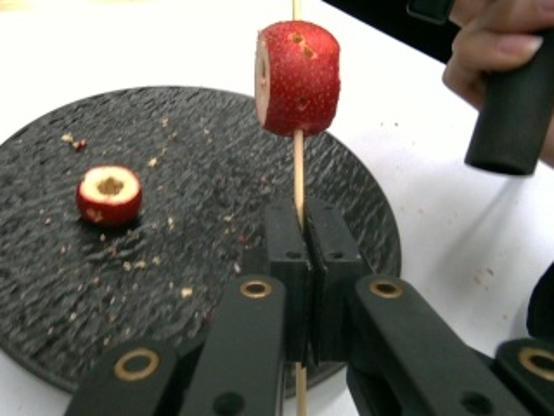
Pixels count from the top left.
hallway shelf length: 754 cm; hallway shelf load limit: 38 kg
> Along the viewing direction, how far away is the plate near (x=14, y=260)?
0.147 metres
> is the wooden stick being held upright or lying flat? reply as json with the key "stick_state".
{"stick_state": "upright"}
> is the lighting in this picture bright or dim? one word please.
bright
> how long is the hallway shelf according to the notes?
754 cm
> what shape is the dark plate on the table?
round and flat
